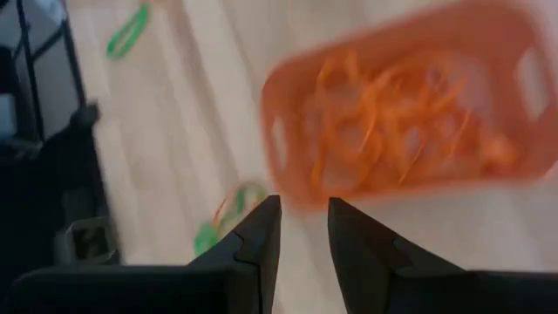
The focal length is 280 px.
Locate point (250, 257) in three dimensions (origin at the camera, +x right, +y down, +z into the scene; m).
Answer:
(-0.006, 0.021, 0.060)

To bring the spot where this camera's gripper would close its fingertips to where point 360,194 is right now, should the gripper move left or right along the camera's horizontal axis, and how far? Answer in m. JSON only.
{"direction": "right", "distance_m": 0.047}

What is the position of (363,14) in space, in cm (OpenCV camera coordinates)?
(6.6, -11.4, 22.3)

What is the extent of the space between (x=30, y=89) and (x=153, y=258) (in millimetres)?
335

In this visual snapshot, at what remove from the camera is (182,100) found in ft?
0.975

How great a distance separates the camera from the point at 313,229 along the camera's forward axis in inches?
9.21

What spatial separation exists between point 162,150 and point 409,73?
24.9 cm

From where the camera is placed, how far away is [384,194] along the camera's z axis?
0.640 feet

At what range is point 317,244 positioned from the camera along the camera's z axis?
23.2 cm

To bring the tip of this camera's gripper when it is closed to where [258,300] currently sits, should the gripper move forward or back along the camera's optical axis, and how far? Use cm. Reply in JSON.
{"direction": "back", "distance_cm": 5.2}

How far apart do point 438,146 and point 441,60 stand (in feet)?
0.198

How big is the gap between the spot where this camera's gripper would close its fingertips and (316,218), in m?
0.130

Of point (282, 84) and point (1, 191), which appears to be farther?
point (1, 191)

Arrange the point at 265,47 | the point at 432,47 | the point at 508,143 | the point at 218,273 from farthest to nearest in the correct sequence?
the point at 265,47, the point at 432,47, the point at 508,143, the point at 218,273

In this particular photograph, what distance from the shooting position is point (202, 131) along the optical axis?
285mm

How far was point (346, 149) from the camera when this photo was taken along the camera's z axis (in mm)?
220

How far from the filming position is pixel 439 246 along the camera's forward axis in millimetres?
196

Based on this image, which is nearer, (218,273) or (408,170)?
(218,273)

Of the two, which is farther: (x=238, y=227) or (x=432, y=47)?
(x=432, y=47)

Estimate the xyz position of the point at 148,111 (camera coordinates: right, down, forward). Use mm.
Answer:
(-148, -53, 317)

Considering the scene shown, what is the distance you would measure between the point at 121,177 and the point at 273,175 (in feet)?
0.770

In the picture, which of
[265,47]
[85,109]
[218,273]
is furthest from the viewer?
[85,109]

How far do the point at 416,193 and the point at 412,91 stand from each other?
2.87 inches

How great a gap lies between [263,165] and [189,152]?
0.286 feet

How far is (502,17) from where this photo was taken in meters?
0.147

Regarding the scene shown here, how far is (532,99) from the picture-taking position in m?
0.177

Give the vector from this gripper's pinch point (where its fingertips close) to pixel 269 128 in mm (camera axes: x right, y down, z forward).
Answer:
(-17, -39, 88)
